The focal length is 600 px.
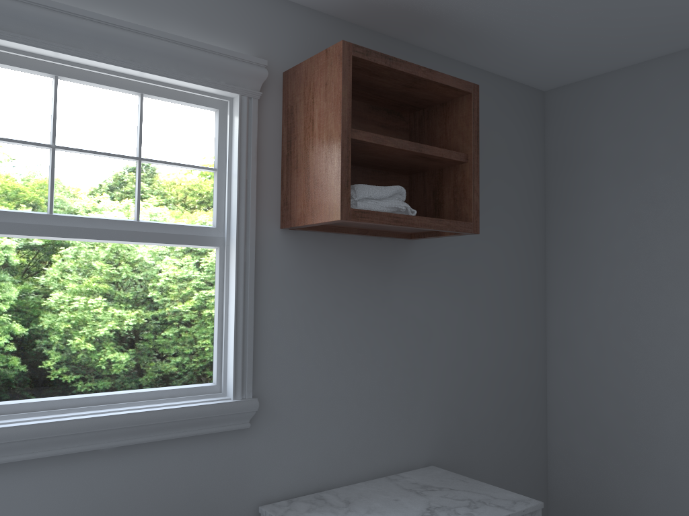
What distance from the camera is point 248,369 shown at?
6.52ft

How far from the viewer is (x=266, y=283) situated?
2.07m

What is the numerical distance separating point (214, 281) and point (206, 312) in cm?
76

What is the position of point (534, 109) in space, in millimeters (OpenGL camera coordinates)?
(975, 764, -3060)

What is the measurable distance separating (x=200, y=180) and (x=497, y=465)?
12.9 m

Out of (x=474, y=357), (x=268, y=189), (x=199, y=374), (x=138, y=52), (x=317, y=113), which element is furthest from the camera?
(x=199, y=374)

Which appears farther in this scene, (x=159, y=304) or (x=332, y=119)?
(x=159, y=304)

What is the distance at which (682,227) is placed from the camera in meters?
2.54

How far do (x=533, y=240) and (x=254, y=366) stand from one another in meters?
1.66

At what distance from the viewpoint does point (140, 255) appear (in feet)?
44.9

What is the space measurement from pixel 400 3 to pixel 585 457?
2216 mm

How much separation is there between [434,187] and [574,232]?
985 millimetres

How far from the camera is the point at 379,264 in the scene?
2387mm

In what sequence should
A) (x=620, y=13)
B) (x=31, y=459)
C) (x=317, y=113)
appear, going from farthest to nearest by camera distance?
(x=620, y=13), (x=317, y=113), (x=31, y=459)

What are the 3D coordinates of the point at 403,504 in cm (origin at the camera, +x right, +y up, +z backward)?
(20, -84, -204)

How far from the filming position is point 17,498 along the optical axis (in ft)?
5.21

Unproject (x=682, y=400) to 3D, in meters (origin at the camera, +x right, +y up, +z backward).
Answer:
(1.42, -0.60, -2.51)

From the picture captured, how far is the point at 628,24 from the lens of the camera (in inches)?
92.0

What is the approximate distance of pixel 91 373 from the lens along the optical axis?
1276 centimetres

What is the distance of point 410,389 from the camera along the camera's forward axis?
2461 millimetres

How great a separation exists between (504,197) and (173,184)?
41.4 ft

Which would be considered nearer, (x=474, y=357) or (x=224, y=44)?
(x=224, y=44)

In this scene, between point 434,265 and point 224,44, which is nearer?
point 224,44
